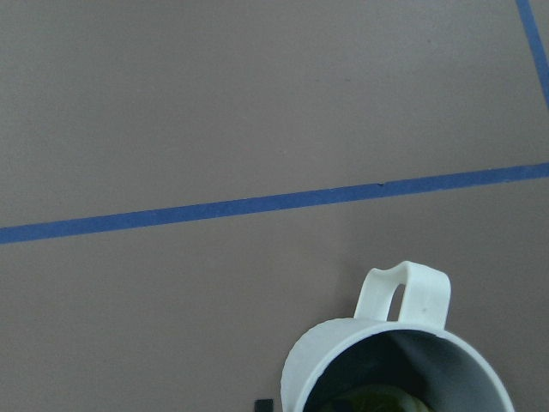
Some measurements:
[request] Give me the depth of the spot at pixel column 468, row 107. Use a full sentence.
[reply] From the lens, the spot at pixel column 468, row 107 is about 10.9 inches away.
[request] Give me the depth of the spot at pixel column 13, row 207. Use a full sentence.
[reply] From the lens, the spot at pixel column 13, row 207 is about 9.7 inches away.
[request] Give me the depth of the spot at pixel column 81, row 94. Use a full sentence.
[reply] From the lens, the spot at pixel column 81, row 94 is about 10.4 inches away.
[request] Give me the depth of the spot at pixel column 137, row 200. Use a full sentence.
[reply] From the lens, the spot at pixel column 137, row 200 is about 9.9 inches away.
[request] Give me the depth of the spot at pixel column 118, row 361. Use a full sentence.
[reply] From the lens, the spot at pixel column 118, row 361 is about 9.1 inches away.
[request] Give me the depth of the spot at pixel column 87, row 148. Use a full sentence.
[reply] From the lens, the spot at pixel column 87, row 148 is about 10.1 inches away.
